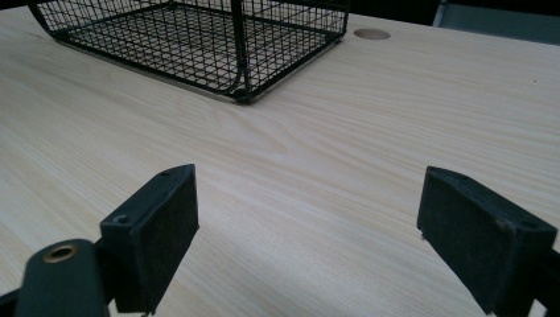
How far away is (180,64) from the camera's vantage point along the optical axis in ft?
0.971

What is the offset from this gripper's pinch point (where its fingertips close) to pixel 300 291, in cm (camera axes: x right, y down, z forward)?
(0.0, 5.3, 1.5)

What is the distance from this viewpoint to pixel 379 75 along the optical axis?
0.955ft

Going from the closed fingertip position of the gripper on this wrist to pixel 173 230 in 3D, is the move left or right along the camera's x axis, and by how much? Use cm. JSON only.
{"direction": "left", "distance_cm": 3.5}

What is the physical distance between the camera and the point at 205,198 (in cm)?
16.8

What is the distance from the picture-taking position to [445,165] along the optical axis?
18.8cm

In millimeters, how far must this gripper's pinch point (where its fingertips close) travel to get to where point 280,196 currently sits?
60

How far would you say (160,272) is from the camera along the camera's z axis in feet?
0.212

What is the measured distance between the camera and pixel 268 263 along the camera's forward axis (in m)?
0.137

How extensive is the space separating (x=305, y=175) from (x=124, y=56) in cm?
28.1

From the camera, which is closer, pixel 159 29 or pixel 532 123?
pixel 532 123

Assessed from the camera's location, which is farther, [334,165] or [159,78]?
[159,78]

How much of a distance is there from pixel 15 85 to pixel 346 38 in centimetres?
37.1

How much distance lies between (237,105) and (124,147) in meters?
0.094

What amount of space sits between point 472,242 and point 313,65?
0.878 ft

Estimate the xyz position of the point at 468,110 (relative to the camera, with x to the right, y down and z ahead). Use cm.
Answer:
(15.9, -4.0, 24.0)

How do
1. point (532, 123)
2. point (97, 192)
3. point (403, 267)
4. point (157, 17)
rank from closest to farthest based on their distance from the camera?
point (403, 267) < point (97, 192) < point (532, 123) < point (157, 17)

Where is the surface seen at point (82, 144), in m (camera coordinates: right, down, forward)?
(-0.145, -0.010, 0.209)

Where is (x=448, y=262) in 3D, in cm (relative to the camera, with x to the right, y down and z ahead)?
(4.9, 3.0, 8.3)

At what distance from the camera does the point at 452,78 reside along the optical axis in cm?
28.4

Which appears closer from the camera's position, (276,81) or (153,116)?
(153,116)

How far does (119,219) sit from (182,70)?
260mm

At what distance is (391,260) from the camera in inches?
5.41

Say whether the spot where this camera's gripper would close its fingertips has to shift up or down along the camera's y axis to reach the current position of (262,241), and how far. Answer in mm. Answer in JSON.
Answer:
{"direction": "down", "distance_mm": 36}

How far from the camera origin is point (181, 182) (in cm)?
7.4

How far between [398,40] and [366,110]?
0.613 ft

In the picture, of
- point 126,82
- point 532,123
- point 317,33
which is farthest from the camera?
point 317,33
